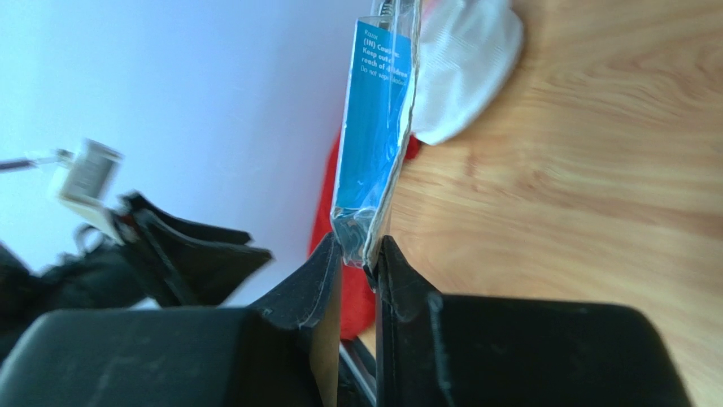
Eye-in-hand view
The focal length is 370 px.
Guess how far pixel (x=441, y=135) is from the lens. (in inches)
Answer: Pixel (x=441, y=135) sits 16.0 in from the camera.
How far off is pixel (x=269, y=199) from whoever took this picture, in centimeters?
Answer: Along the camera's viewing axis, pixel (x=269, y=199) is 71.6 cm out.
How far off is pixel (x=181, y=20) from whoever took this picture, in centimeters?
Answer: The distance from the camera to pixel (x=181, y=20) is 60.1 cm.
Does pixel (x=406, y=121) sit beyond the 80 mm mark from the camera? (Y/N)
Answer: Y
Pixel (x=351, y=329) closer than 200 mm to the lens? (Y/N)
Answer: N
